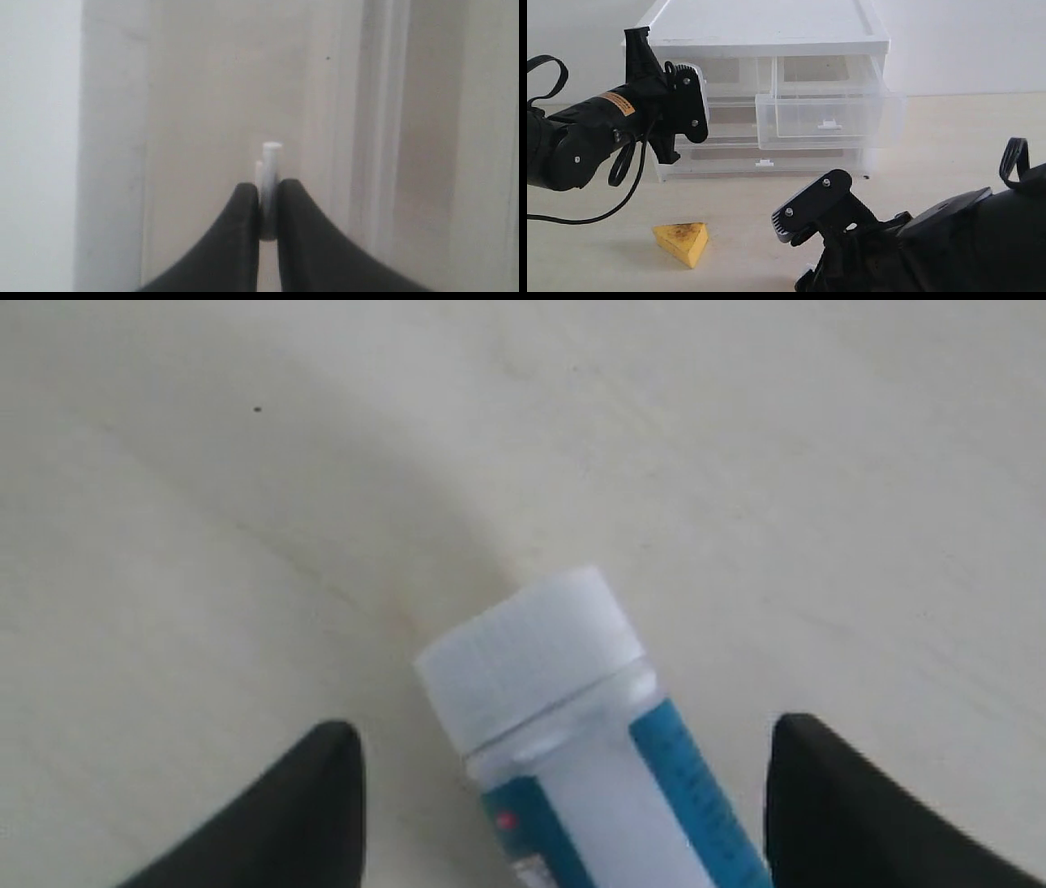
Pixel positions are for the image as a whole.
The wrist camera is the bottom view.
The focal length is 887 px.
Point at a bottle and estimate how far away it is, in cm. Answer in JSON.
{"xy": [605, 814], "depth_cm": 12.6}
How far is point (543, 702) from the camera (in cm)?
12.8
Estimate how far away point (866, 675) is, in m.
0.183
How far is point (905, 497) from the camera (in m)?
0.195
